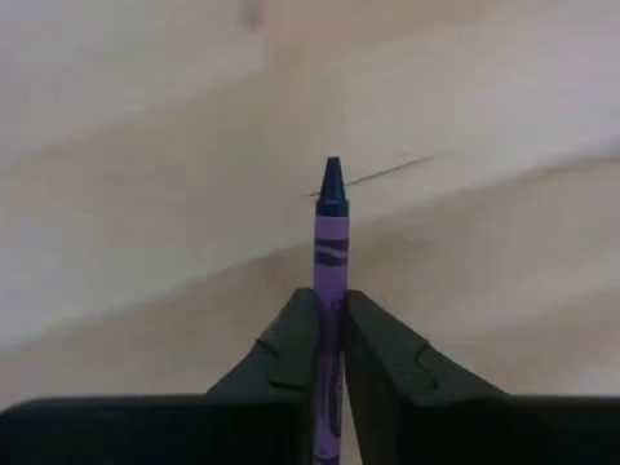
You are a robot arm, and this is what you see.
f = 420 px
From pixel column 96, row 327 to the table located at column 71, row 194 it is 1.5 inches.
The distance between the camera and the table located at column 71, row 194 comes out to 4.3 inches.
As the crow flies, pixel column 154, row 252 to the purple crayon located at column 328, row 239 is 1.9 inches.
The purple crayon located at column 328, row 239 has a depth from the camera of 4.1 inches.
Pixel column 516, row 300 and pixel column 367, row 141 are 2.7 inches apart.
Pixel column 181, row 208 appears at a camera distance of 4.4 inches.
